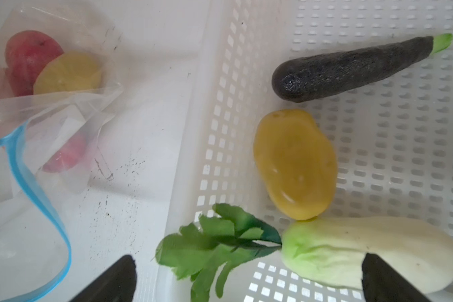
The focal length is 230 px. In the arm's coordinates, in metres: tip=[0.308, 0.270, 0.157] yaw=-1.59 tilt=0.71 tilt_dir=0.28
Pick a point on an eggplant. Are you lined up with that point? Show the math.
Eggplant: at (314, 77)
Spot straight below the gripper: (275, 230)
Error right in the picture ≈ 0.038 m
Error up in the picture ≈ 0.122 m
Picture right, in the arm's axes = (cos(yaw), sin(yaw)) = (cos(-1.59), sin(-1.59)) = (-0.019, -1.000)
Picture up, in the arm's axes = (-sin(yaw), cos(yaw)) = (1.000, -0.019)
Move = error right × picture right + error up × picture up = 0.038 × (-0.019, -1.000) + 0.122 × (1.000, -0.019) = (0.121, -0.040) m
Goal = tip + move = (0.308, 0.270) + (0.121, -0.040) = (0.429, 0.230) m
Length of the move = √(0.121² + (-0.040)²) = 0.127 m
Lined up (within 0.02 m)? 0.127 ≥ 0.02, so no
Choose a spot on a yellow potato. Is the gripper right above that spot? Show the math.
Yellow potato: at (74, 73)
Spot straight below the gripper: (275, 230)
Error right in the picture ≈ -0.245 m
Error up in the picture ≈ 0.161 m
Picture right, in the arm's axes = (cos(yaw), sin(yaw)) = (cos(-1.59), sin(-1.59)) = (-0.019, -1.000)
Picture up, in the arm's axes = (-sin(yaw), cos(yaw)) = (1.000, -0.019)
Move = error right × picture right + error up × picture up = -0.245 × (-0.019, -1.000) + 0.161 × (1.000, -0.019) = (0.166, 0.242) m
Goal = tip + move = (0.308, 0.270) + (0.166, 0.242) = (0.474, 0.512) m
Length of the move = √(0.166² + 0.242²) = 0.293 m
Lined up (within 0.02 m)? 0.293 ≥ 0.02, so no
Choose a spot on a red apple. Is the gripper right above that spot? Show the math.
Red apple: at (31, 48)
Spot straight below the gripper: (275, 230)
Error right in the picture ≈ -0.309 m
Error up in the picture ≈ 0.198 m
Picture right, in the arm's axes = (cos(yaw), sin(yaw)) = (cos(-1.59), sin(-1.59)) = (-0.019, -1.000)
Picture up, in the arm's axes = (-sin(yaw), cos(yaw)) = (1.000, -0.019)
Move = error right × picture right + error up × picture up = -0.309 × (-0.019, -1.000) + 0.198 × (1.000, -0.019) = (0.204, 0.305) m
Goal = tip + move = (0.308, 0.270) + (0.204, 0.305) = (0.512, 0.575) m
Length of the move = √(0.204² + 0.305²) = 0.367 m
Lined up (within 0.02 m)? 0.367 ≥ 0.02, so no
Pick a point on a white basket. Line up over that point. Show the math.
White basket: at (447, 138)
Spot straight below the gripper: (275, 230)
Error right in the picture ≈ 0.152 m
Error up in the picture ≈ 0.072 m
Picture right, in the arm's axes = (cos(yaw), sin(yaw)) = (cos(-1.59), sin(-1.59)) = (-0.019, -1.000)
Picture up, in the arm's axes = (-sin(yaw), cos(yaw)) = (1.000, -0.019)
Move = error right × picture right + error up × picture up = 0.152 × (-0.019, -1.000) + 0.072 × (1.000, -0.019) = (0.069, -0.153) m
Goal = tip + move = (0.308, 0.270) + (0.069, -0.153) = (0.377, 0.117) m
Length of the move = √(0.069² + (-0.153)²) = 0.168 m
Lined up before the move (within 0.02 m)? 0.168 ≥ 0.02, so no
